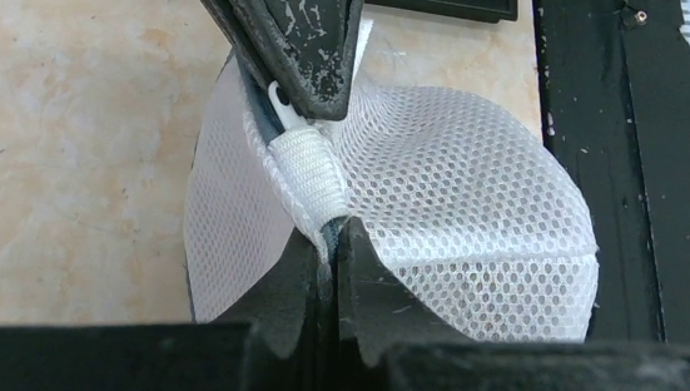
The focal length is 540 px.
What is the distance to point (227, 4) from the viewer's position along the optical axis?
0.394 feet

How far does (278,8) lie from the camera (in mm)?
118

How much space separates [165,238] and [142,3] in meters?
0.175

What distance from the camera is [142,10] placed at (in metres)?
0.377

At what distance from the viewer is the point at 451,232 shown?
16.6cm

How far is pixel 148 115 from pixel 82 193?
6.5 centimetres

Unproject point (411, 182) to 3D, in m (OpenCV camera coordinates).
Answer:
(0.021, -0.004, 0.175)

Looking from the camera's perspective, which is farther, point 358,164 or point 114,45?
point 114,45

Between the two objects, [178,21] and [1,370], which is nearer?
[1,370]

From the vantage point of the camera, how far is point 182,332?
3.4cm

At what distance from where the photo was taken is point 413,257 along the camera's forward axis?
161mm

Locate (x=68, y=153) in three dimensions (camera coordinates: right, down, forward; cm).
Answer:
(-17.9, -2.7, 34.4)

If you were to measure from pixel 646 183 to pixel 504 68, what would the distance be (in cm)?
12.5

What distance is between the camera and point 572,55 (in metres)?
0.399

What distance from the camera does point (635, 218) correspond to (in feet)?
1.203

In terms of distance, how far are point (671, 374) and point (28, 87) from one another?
404 mm

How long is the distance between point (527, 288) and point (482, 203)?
0.096ft

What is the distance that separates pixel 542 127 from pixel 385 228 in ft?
0.870

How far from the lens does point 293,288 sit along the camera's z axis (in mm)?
95

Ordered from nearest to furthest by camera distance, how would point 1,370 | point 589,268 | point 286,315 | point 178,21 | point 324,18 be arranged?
point 1,370 < point 286,315 < point 324,18 < point 589,268 < point 178,21

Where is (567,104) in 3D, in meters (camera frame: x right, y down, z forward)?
(0.160, -0.065, 0.388)

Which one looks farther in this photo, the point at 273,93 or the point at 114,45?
the point at 114,45

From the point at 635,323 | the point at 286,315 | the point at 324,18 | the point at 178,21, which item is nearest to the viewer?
the point at 286,315
